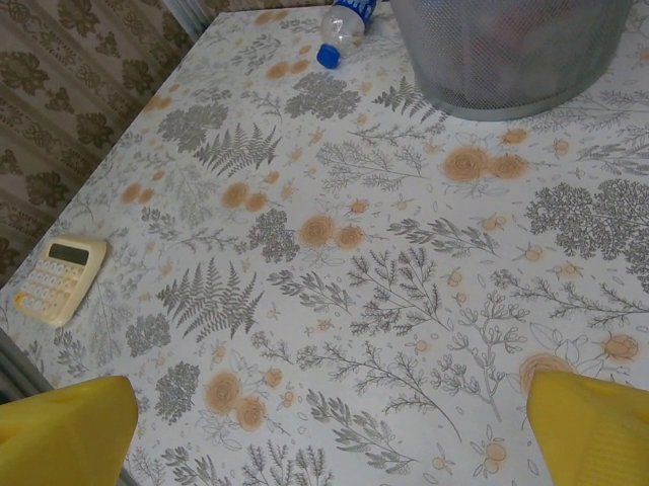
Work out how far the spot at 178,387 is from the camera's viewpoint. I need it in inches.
16.4in.
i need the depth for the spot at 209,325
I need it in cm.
44.1cm.
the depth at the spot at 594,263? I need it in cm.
31.7cm.
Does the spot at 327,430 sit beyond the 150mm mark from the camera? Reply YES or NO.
YES.
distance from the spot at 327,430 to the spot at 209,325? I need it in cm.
18.1cm.
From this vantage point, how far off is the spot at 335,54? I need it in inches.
21.8in.
